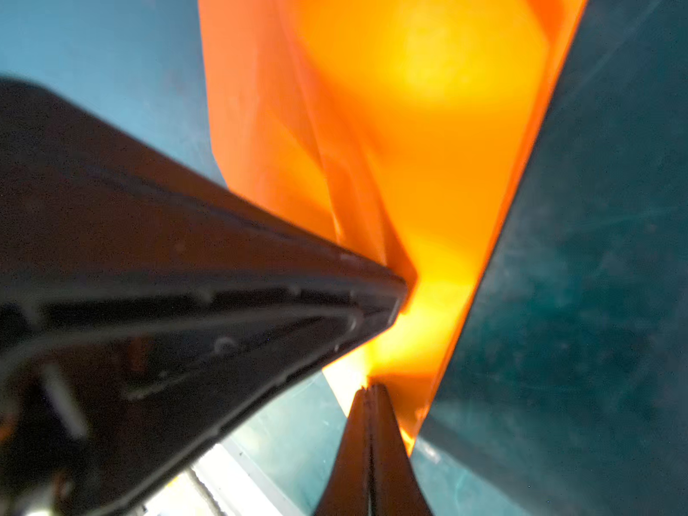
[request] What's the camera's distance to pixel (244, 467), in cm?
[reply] 21.2 cm
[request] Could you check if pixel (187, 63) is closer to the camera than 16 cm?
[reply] Yes
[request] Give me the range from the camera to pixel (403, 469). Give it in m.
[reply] 0.065 m
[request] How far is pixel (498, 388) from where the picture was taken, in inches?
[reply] 2.8 in
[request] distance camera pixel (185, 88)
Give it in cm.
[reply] 10.1 cm
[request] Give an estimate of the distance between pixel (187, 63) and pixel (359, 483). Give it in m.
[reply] 0.122 m
